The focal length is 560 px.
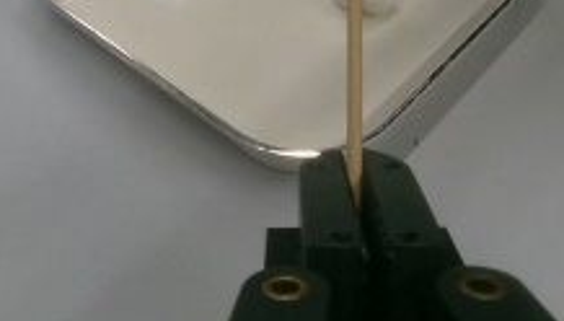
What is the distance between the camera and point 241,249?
15.3 cm

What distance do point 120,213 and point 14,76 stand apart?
0.07 m

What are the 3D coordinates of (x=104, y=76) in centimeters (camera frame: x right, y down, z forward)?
(-5.9, -2.8, 19.0)

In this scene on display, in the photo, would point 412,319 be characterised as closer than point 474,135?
Yes

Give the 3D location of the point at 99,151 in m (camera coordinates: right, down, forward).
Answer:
(-0.055, -0.003, 0.171)

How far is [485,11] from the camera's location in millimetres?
207

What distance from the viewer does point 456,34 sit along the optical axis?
19.9 cm

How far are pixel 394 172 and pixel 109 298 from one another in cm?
8.7

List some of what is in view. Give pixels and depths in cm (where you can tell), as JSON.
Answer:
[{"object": "tray", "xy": [239, 45], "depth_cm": 19.6}, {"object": "thin wooden skewer", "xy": [355, 11]}]

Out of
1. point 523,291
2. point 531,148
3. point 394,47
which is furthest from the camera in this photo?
point 394,47

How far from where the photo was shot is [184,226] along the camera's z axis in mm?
157

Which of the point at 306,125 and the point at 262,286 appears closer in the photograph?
the point at 262,286

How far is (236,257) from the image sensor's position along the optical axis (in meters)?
0.15

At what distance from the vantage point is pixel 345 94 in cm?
18.4

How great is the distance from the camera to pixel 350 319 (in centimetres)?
7.8

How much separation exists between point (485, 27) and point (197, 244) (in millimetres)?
112

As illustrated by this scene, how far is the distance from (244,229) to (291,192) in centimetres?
1.8

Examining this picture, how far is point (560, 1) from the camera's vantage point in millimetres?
216
